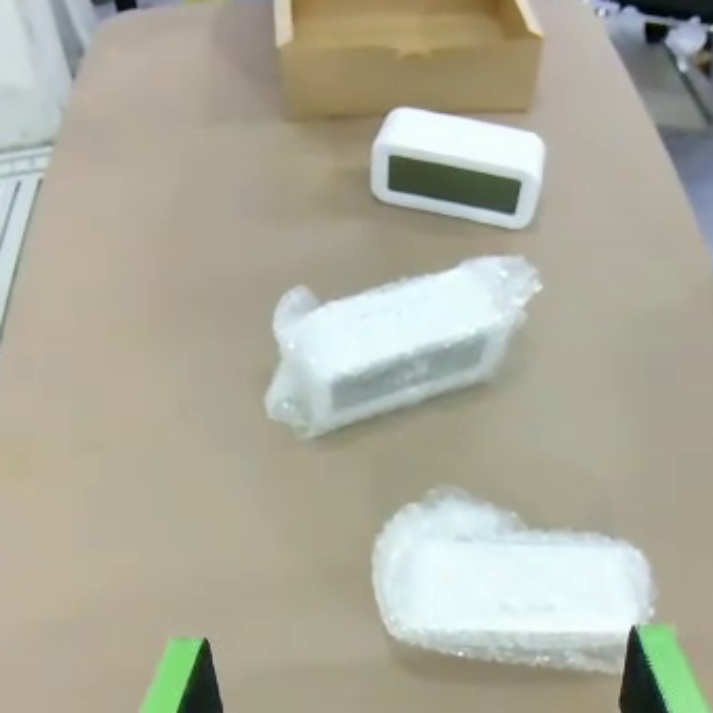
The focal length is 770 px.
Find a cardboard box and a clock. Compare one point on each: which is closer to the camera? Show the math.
Cardboard box: pixel (392, 17), depth ≈ 77.1 cm
Clock: pixel (442, 165), depth ≈ 57.8 cm
Comparison: 57.8 < 77.1
Answer: clock
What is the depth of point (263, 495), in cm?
50.2
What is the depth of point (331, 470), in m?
0.513
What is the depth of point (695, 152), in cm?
208.2
